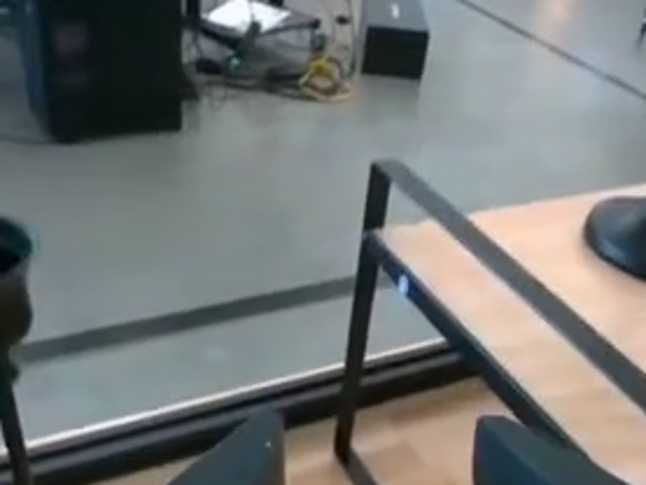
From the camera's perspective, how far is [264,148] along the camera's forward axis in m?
2.49

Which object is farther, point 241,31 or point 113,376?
point 241,31

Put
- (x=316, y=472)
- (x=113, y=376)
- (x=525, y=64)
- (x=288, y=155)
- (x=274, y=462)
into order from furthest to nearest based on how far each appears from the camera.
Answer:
1. (x=525, y=64)
2. (x=288, y=155)
3. (x=113, y=376)
4. (x=316, y=472)
5. (x=274, y=462)

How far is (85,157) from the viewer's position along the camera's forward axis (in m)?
2.44

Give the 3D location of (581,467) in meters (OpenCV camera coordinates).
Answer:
(0.030, 0.026, 0.085)

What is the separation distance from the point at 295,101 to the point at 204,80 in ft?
1.26

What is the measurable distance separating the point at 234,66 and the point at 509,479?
3.02 meters

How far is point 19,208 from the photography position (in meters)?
2.19

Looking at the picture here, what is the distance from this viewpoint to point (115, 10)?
2.47 m

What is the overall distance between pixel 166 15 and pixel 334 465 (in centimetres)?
237.9

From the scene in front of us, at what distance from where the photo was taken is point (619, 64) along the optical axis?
300.3 cm

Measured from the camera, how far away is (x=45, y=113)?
2.55 meters

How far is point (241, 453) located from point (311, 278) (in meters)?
1.84

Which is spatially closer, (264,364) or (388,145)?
(264,364)

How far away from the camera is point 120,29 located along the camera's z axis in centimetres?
250.2

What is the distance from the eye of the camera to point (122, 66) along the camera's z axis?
8.427ft

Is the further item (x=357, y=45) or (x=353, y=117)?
(x=357, y=45)

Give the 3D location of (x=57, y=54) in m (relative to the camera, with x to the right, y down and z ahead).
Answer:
(-0.852, -0.596, 2.466)

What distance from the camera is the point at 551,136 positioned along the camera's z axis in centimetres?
256.8

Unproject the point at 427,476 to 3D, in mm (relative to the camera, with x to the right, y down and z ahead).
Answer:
(53, 120, 377)

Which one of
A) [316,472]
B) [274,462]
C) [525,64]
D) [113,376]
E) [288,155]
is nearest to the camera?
[274,462]

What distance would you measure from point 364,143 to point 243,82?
25.65 inches

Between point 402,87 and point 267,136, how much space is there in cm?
61.4
